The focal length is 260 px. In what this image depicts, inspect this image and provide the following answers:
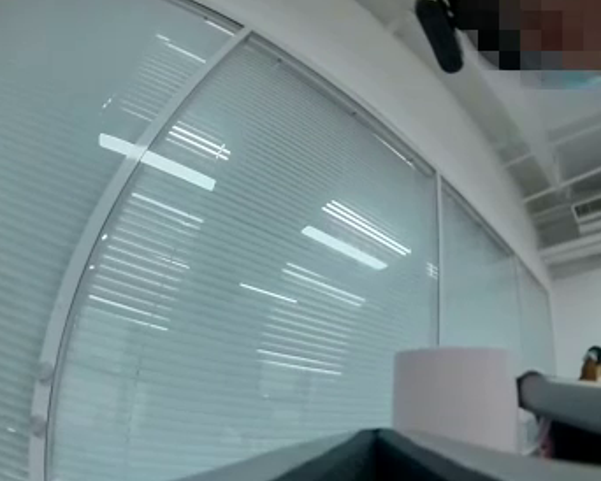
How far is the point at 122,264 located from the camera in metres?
0.57

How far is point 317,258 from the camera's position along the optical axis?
2.762 ft

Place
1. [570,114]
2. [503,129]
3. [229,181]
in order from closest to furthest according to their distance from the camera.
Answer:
[229,181], [570,114], [503,129]

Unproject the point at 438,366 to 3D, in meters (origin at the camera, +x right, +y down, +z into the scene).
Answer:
(0.071, 0.064, 0.115)

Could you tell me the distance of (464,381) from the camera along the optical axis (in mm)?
104

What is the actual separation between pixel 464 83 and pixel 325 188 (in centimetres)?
220.5

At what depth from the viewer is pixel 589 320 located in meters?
1.81

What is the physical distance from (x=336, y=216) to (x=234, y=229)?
1.211ft

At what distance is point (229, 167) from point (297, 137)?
0.32 metres

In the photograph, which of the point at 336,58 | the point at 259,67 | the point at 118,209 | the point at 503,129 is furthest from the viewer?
the point at 503,129

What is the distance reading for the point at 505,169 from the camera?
8.066 ft

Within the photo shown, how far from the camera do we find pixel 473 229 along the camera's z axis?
1.54 metres

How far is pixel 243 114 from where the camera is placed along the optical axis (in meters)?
0.91

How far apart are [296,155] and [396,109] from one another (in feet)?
2.92

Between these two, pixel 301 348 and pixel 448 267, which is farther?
pixel 448 267

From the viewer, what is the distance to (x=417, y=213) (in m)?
1.22

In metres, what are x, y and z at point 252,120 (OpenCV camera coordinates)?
(-0.171, -0.412, 0.920)

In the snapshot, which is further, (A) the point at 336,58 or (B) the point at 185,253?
(A) the point at 336,58

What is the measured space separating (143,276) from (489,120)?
3.09 meters

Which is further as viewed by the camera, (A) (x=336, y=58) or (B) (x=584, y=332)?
(B) (x=584, y=332)

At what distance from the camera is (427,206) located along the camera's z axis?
130.1 centimetres

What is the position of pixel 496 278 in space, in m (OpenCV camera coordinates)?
(1.341, 0.209, 1.507)

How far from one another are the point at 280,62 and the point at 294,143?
451 mm
